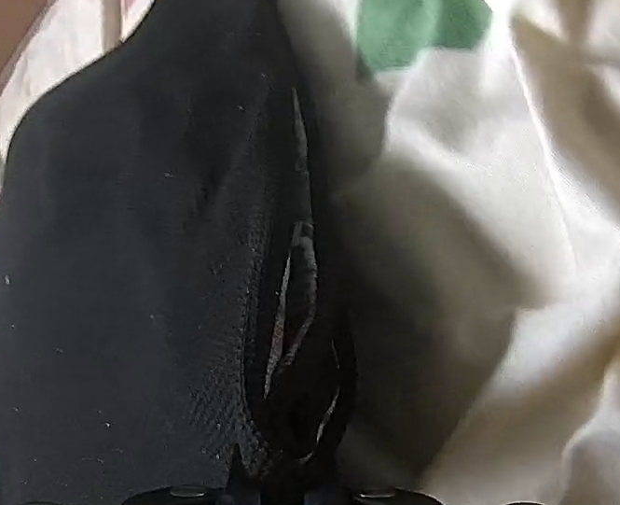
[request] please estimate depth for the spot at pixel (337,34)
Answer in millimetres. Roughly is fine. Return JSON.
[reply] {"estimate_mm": 218}
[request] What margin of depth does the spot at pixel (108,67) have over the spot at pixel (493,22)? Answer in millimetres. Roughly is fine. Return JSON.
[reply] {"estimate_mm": 119}
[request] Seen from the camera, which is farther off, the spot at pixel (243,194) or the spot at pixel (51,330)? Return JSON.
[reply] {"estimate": "spot at pixel (51,330)"}
